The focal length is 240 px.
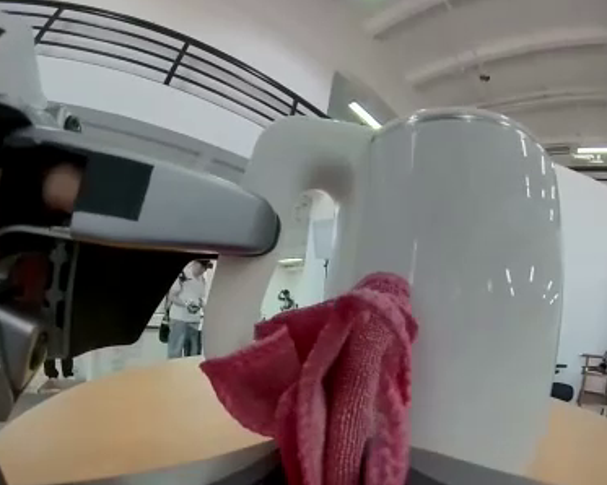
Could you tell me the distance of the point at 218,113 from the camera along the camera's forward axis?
8.439ft

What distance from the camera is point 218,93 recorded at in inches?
110.40

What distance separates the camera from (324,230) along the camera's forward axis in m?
2.597

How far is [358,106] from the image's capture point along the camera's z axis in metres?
5.399

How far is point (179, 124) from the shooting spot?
7.704ft

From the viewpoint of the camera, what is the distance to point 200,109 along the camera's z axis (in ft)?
8.077

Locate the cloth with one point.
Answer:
(329, 409)

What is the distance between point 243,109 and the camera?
298.0 cm
